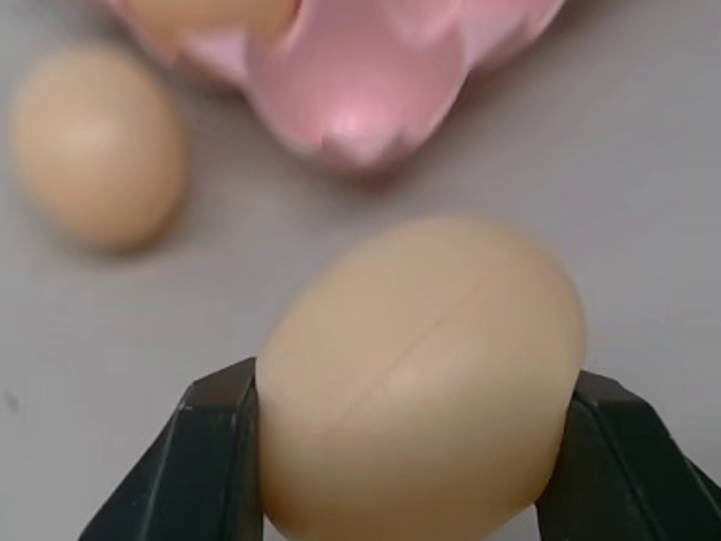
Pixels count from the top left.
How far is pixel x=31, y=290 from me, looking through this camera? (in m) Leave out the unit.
0.162
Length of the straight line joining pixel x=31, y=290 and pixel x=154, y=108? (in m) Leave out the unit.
0.048
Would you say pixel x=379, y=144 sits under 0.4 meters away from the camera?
yes
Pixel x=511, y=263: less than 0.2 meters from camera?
yes
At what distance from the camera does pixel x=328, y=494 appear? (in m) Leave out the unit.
0.079
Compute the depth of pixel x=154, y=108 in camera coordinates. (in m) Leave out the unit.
0.163
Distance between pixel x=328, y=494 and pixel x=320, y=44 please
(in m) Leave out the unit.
0.134
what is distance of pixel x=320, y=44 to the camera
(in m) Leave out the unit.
0.187
